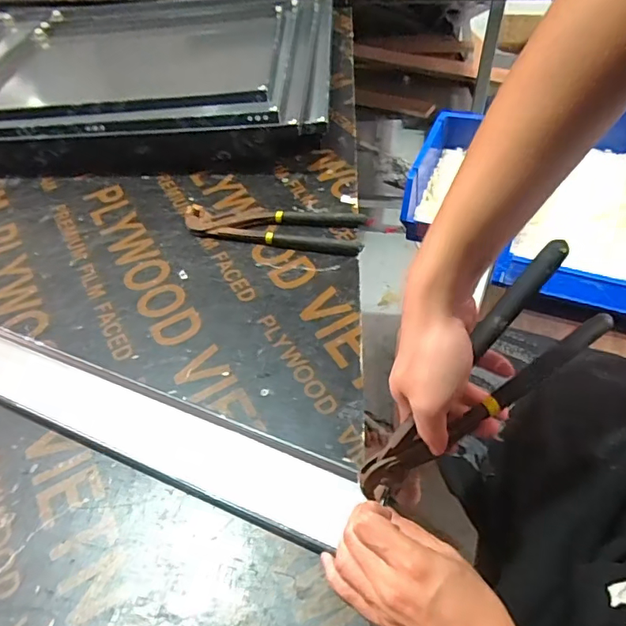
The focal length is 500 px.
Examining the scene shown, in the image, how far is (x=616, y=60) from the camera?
27.1 centimetres

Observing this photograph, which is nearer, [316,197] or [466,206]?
[466,206]

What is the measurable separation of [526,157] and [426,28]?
5.287ft

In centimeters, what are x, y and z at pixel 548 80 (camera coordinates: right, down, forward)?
(13.1, -12.9, 28.0)

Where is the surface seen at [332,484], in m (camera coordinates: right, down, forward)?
(0.017, 0.149, 0.432)

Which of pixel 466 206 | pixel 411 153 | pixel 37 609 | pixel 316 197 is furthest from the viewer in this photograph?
pixel 411 153

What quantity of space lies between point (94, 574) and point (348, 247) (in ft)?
1.383

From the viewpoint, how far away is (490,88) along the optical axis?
1.497 meters

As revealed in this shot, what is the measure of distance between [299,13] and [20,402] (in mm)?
931

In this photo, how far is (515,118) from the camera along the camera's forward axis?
0.981 feet

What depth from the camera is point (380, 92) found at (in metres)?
1.420

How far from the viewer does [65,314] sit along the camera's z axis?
1.940 feet

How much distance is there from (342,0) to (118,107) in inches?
23.87

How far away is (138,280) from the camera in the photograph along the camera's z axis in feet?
2.024

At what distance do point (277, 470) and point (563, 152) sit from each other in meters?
0.332

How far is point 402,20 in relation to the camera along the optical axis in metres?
1.641

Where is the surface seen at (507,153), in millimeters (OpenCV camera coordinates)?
(117, -96, 304)

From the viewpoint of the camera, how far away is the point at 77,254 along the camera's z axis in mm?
652

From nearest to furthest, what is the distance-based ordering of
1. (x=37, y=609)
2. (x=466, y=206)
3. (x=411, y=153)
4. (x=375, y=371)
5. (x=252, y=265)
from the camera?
(x=466, y=206) < (x=37, y=609) < (x=252, y=265) < (x=375, y=371) < (x=411, y=153)

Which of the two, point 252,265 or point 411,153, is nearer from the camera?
point 252,265

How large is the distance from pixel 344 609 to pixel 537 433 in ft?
0.814

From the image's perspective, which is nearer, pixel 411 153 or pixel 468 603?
pixel 468 603

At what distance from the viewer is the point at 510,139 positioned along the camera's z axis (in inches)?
11.87
